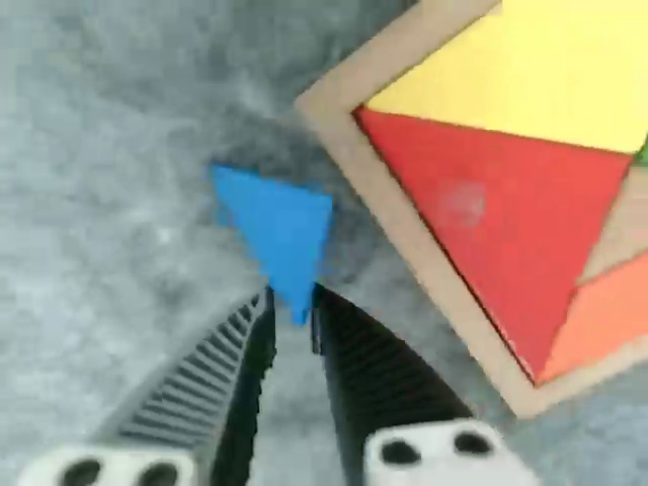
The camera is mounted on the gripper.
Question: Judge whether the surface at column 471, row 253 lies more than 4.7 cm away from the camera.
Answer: yes

